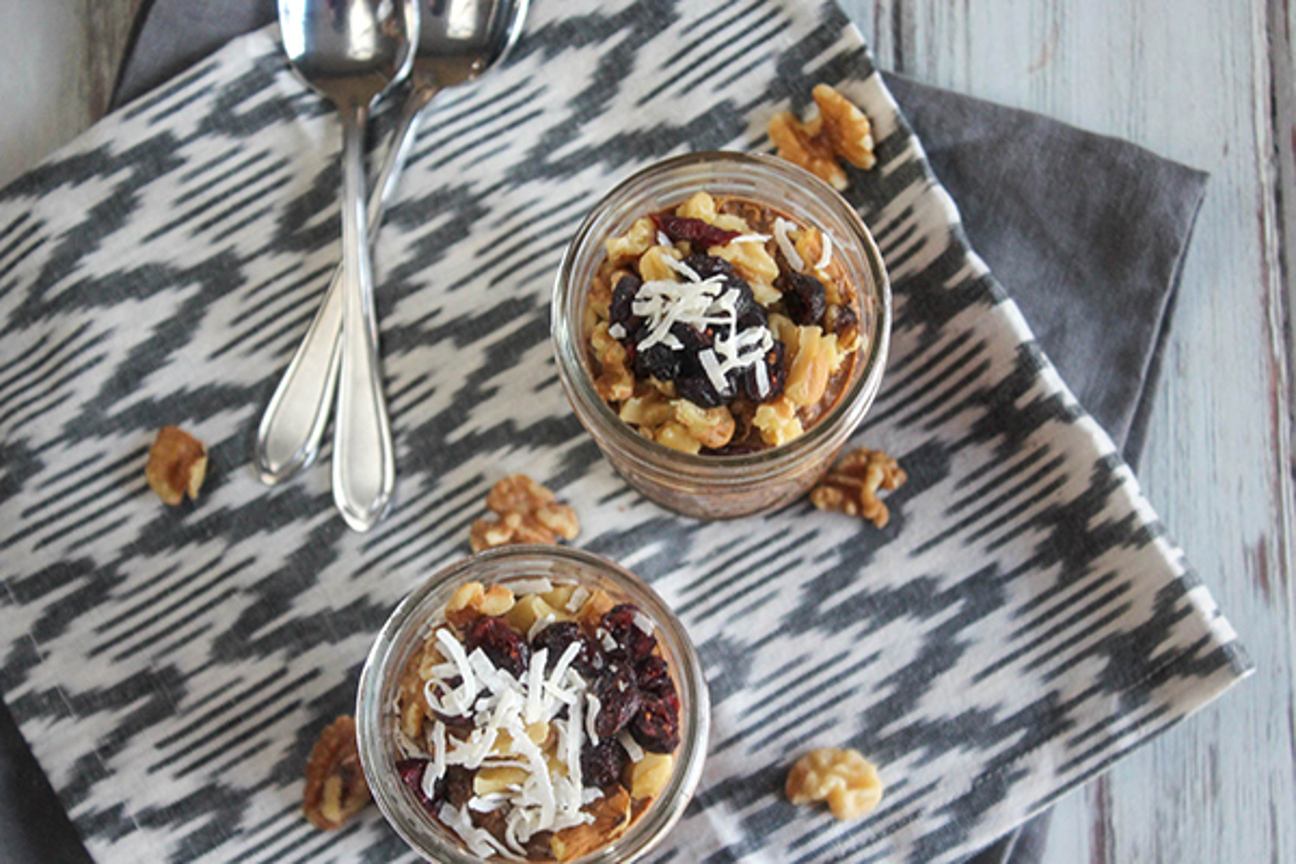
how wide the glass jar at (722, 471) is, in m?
0.078 metres

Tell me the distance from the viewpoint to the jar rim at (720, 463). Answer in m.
0.412 metres

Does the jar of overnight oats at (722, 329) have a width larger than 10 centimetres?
no

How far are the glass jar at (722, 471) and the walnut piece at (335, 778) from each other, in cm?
12.9 centimetres

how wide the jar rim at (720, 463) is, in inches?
3.0 inches

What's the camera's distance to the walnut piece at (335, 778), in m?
0.461 metres

